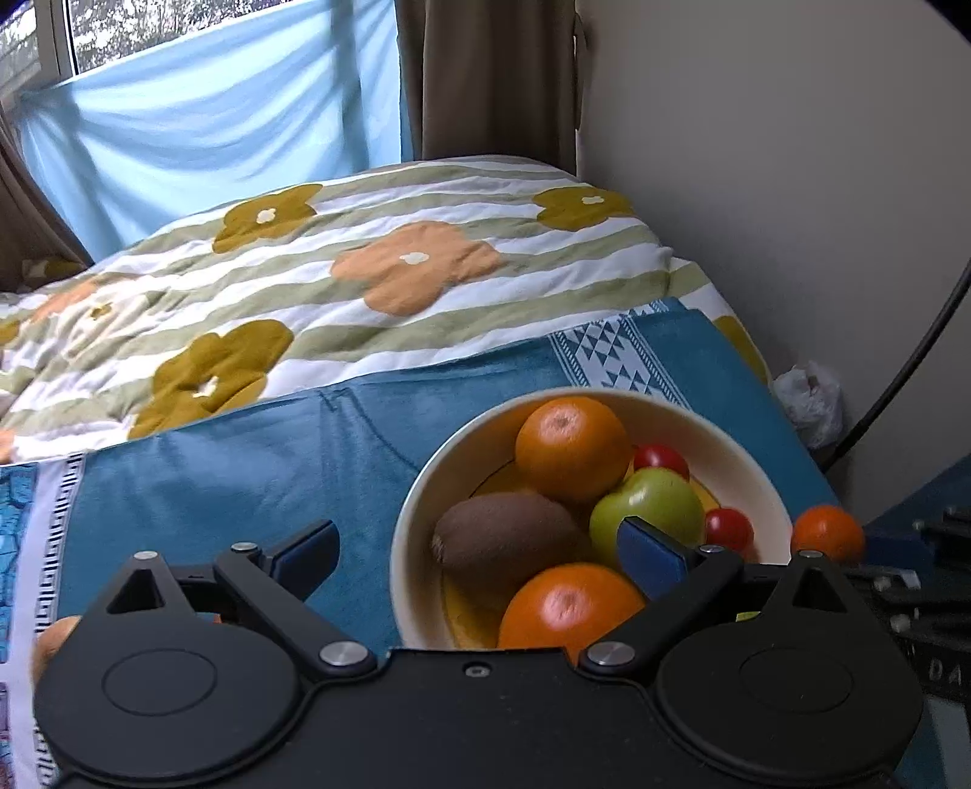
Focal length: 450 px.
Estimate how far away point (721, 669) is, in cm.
5.2
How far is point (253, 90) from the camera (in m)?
0.97
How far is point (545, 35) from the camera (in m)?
0.95
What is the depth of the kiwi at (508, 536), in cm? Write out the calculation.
Actual size ~ 6.0 cm
Opposite edges: (450, 577), (557, 502)
Apparent size = sqrt((557 - 450)**2 + (577 - 502)**2) = 131 px
Distance from the camera = focal length * actual size / apparent size = 450 * 6.0 / 131 = 20.6 cm
